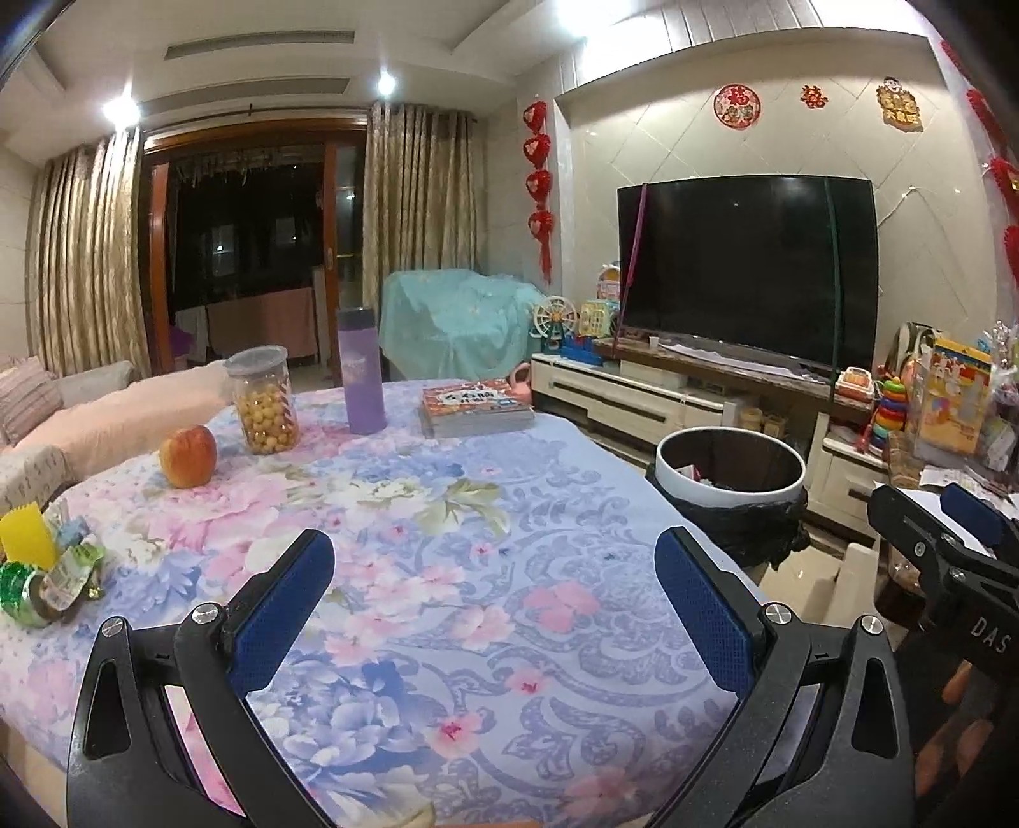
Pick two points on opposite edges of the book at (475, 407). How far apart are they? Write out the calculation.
Real size ≈ 16.0 cm
Endpoints: (421, 413), (525, 403)
Size in pixels = sqrt((525 - 421)^2 + (413 - 403)^2) = 104 px
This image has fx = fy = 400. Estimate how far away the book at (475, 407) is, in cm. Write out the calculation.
Distance from the camera = focal length * real size / size in pixels = 400 * 16.0 / 104 = 61.5 cm
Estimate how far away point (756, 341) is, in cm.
119.5
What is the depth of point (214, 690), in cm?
4.2
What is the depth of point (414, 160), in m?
2.349
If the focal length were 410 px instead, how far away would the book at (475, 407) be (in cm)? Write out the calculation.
Distance from the camera = focal length * real size / size in pixels = 410 * 16.0 / 104 = 63.1 cm
